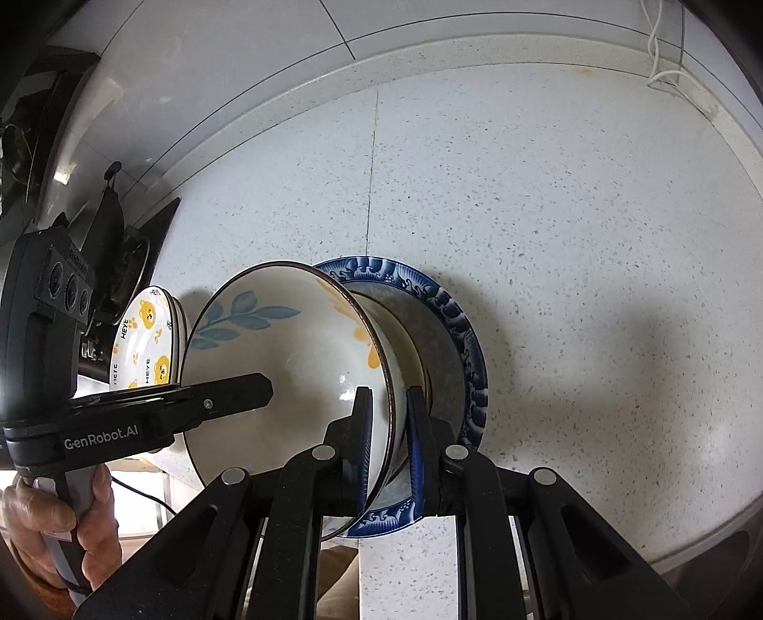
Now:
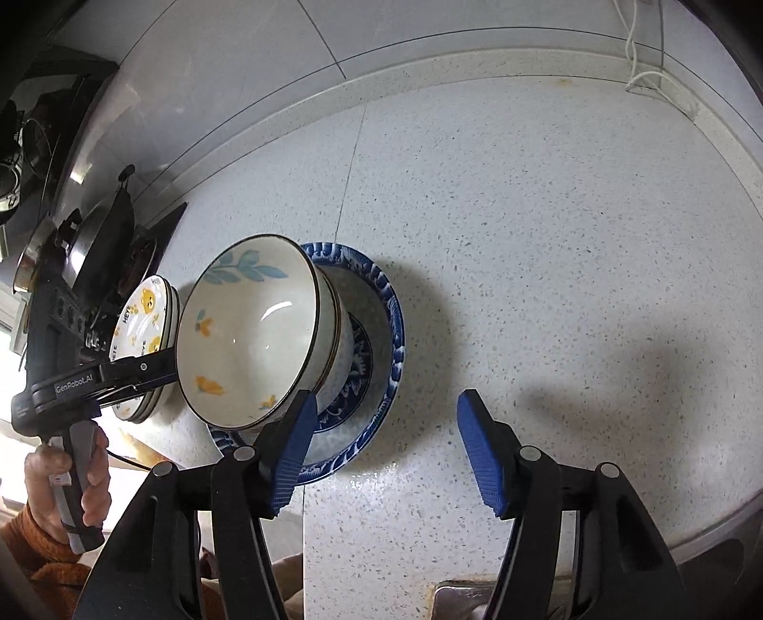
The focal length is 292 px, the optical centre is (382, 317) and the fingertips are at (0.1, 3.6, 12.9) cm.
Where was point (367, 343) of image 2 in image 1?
[424, 371]
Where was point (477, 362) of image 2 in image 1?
[539, 385]
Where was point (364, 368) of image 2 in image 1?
[422, 402]
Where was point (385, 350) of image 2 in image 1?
[448, 379]
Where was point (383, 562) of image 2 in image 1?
[446, 583]
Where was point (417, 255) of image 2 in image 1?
[467, 266]
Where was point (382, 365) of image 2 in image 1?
[445, 396]
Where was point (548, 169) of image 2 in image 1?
[589, 171]
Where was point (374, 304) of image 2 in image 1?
[431, 326]
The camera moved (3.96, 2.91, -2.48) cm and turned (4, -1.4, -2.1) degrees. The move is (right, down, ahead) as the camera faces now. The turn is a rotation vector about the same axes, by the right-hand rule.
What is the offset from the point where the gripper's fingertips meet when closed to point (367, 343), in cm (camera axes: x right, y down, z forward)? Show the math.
Same point in image 1: (424, 371)
Lens distortion: small
Corrected for the turn = (424, 371) rotated by (-4, 1.4, 2.1) degrees = (430, 394)
Disparity in x = 430 - 367 = 63 px
Pixels from centre = 430 - 382 = 48 px
Depth = (focal length · move right - pixels from centre · move ahead) / disparity = (292 · 3.96 - 48 · (-2.48)) / 63 = (1156.32 - (-119.04)) / 63 = 1275.36 / 63 = 20.2 cm
Right of the camera = (x - centre x) · depth / focal length = (367 - 382) · 20.2 / 292 = -1.0 cm
Down from the camera = (y - centre y) · depth / focal length = (343 - 317) · 20.2 / 292 = 1.8 cm
Offset = (right, down, depth) - fingertips = (-1.0, 1.8, 20.2) - (0.1, 3.6, 12.9) = (-1.1, -1.8, 7.3) cm
Would closing now pinch that exact spot? no
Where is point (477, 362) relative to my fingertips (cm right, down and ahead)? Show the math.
Same point in image 1: (539, 385)
Lens distortion: too large to triangulate
Estimated depth ≈ 18.0 cm
Right of the camera ≈ 6.1 cm
Down from the camera ≈ 2.9 cm
Offset = (right, down, depth) - fingertips = (6.1, 2.9, 18.0) - (0.1, 3.6, 12.9) = (6.0, -0.7, 5.1) cm
Would closing now pinch that exact spot? no
